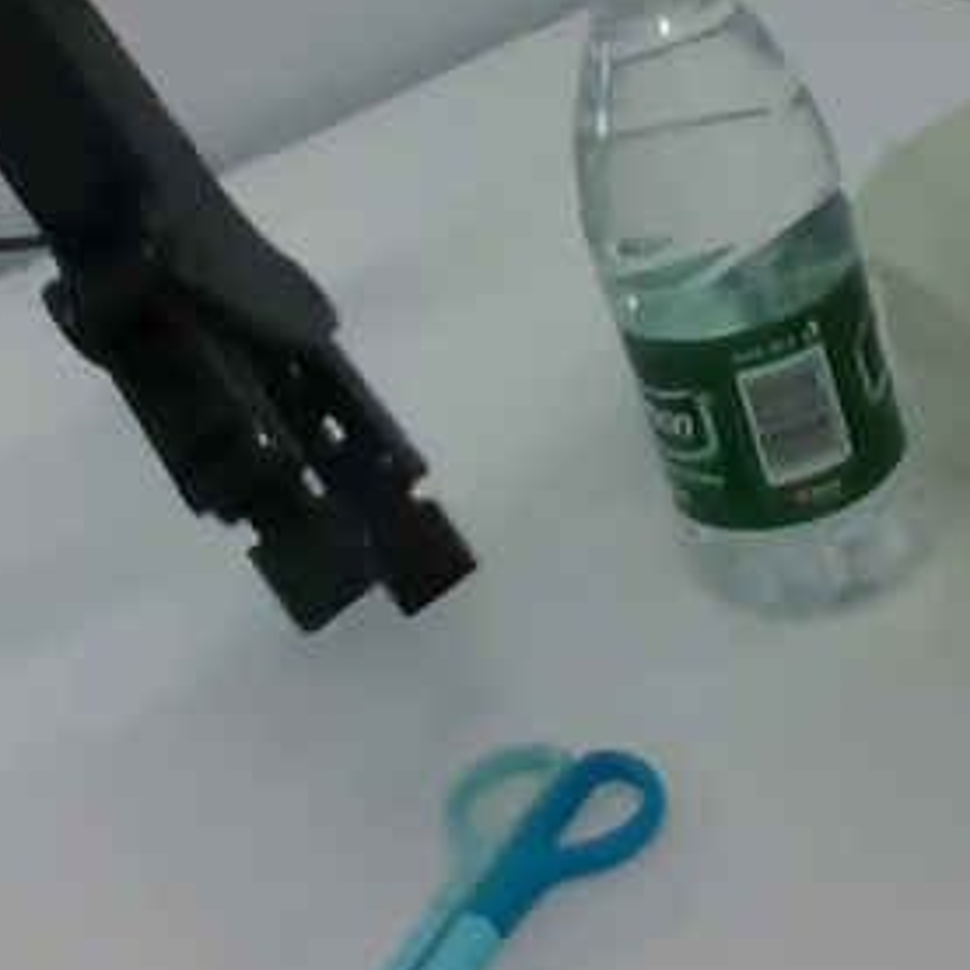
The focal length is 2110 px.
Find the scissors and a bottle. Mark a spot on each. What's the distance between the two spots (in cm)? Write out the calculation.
Scissors: at (513, 866), depth ≈ 45.1 cm
Bottle: at (716, 211), depth ≈ 46.0 cm
Difference across the image ≈ 14.7 cm
Depth difference = 46.0 - 45.1 = 0.9 cm
Total distance = √(difference across the image² + depth difference²) = √(14.7² + 0.9²) = 14.7 cm
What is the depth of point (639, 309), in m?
0.476
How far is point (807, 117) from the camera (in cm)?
47.0
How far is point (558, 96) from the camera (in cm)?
88.0
